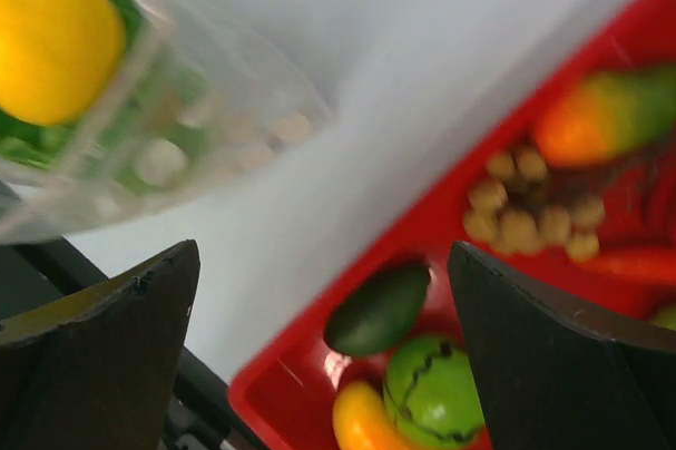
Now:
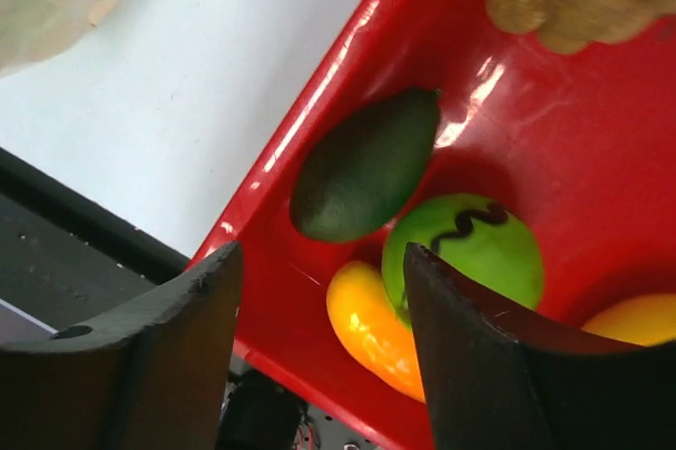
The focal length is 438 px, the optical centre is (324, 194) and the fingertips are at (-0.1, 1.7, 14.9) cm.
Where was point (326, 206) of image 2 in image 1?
[360, 328]
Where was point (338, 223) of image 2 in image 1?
[367, 339]
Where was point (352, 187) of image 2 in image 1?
[378, 317]
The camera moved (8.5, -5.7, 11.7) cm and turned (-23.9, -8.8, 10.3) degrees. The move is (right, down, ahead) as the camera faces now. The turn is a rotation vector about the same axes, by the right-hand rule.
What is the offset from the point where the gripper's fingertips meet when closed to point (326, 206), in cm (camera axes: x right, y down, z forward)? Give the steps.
In image 1: (360, 328)
Lens distortion: small
Corrected for the turn = (360, 328) rotated by (23.9, 8.8, -10.3) degrees = (434, 128)
Parallax in x = 434 - 326 = 108 px
Pixels from centre = 434 - 324 = 110 px
Depth = (focal length · move right - pixels from centre · move ahead) / parallax = (438 · 8.5 - 110 · 11.7) / 108 = (3723 - 1287) / 108 = 2436 / 108 = 22.6 cm
Right of the camera = (x - centre x) · depth / focal length = (326 - 324) · 22.6 / 438 = 0.1 cm
Down from the camera = (y - centre y) · depth / focal length = (206 - 194) · 22.6 / 438 = 0.6 cm
Offset = (right, down, depth) - fingertips = (0.1, 0.6, 22.6) - (-0.1, 1.7, 14.9) = (0.2, -1.1, 7.7) cm
Between the fingers? no
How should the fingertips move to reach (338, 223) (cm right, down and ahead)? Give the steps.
In image 1: (367, 339)
Lens distortion: small
Corrected for the turn = (367, 339) rotated by (23.9, 8.8, -10.3) degrees = (442, 137)
Parallax in x = 442 - 338 = 104 px
Pixels from centre = 442 - 324 = 118 px
Depth = (focal length · move right - pixels from centre · move ahead) / parallax = (438 · 8.5 - 118 · 11.7) / 104 = (3723 - 1380.6) / 104 = 2342.4 / 104 = 22.5 cm
Right of the camera = (x - centre x) · depth / focal length = (338 - 324) · 22.5 / 438 = 0.7 cm
Down from the camera = (y - centre y) · depth / focal length = (223 - 194) · 22.5 / 438 = 1.5 cm
Offset = (right, down, depth) - fingertips = (0.7, 1.5, 22.5) - (-0.1, 1.7, 14.9) = (0.8, -0.2, 7.6) cm
Between the fingers? no
